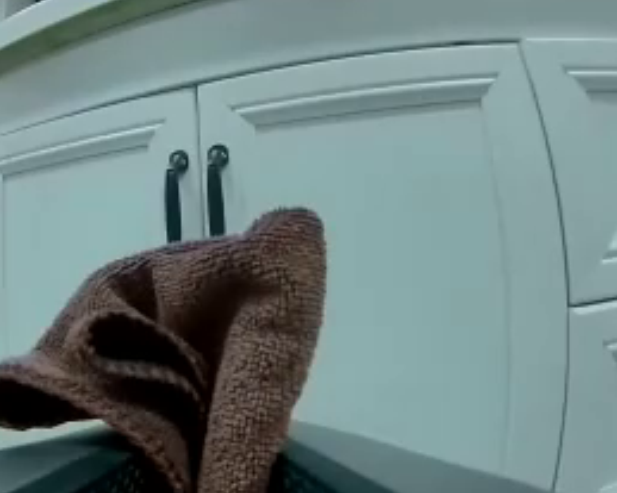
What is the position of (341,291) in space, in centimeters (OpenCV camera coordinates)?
(2.7, 3.6, 28.8)

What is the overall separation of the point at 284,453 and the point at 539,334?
10.93 inches

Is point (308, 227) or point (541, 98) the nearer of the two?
point (308, 227)

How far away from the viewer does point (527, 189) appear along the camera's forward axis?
281 millimetres

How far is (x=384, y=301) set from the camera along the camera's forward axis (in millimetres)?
286

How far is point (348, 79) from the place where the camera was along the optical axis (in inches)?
11.43

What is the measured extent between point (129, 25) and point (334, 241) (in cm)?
30.1

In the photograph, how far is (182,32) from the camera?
0.987 feet

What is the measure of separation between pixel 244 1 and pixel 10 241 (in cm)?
35.2

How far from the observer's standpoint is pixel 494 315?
0.281 m

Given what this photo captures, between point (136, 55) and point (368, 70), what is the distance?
0.725 ft

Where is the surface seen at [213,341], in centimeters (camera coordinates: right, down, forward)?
(-2.4, 2.5, 8.8)

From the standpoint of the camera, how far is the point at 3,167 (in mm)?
304

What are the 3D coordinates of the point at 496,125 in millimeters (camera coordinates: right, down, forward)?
(158, -97, 285)

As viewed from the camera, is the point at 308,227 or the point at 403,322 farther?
the point at 403,322

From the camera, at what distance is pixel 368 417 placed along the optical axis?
0.282 m

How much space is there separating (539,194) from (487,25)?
0.501 feet

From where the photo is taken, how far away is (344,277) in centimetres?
28.9

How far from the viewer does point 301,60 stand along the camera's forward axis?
0.968 feet

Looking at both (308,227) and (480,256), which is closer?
(308,227)

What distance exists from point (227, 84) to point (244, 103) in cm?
2.6
